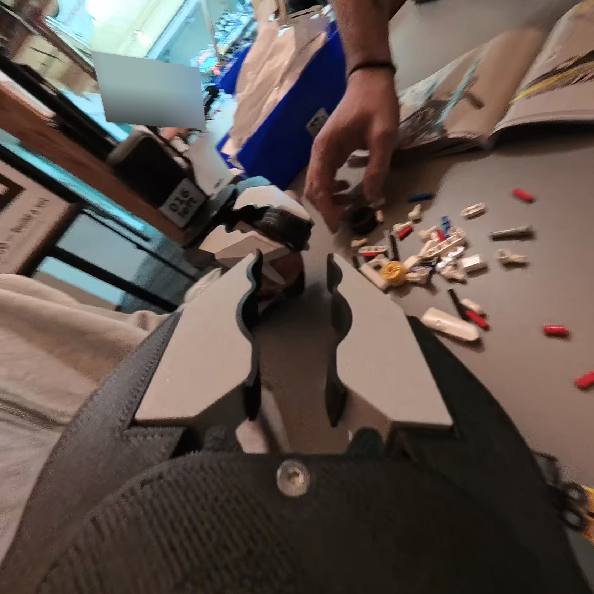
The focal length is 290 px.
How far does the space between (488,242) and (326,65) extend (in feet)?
1.278

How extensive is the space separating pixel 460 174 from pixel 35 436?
1.365ft

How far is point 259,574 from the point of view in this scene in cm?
4.2

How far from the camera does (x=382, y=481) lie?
52mm

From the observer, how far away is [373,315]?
0.093 meters

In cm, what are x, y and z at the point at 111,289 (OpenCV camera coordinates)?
(-256.1, -13.4, 396.3)

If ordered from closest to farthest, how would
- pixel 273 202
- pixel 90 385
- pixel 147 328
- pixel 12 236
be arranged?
1. pixel 273 202
2. pixel 90 385
3. pixel 147 328
4. pixel 12 236

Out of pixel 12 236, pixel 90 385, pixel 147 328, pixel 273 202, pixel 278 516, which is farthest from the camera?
pixel 12 236

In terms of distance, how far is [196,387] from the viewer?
71 mm

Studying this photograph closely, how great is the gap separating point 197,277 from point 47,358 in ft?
7.878

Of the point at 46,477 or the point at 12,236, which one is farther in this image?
the point at 12,236

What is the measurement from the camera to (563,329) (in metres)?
0.158

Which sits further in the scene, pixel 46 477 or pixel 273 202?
pixel 273 202

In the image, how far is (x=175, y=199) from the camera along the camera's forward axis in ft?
0.845

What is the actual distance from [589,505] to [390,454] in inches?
3.78

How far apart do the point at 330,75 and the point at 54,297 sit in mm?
495

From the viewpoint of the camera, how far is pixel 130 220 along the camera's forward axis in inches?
193.48

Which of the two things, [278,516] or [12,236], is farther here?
[12,236]

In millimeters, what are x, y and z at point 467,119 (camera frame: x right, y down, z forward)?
(158, -166, 256)

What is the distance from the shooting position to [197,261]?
219 millimetres

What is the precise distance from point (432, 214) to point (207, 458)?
27.2 centimetres

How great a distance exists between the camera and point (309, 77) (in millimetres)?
417

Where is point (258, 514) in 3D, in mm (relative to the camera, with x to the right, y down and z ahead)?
(-6, 34, 48)
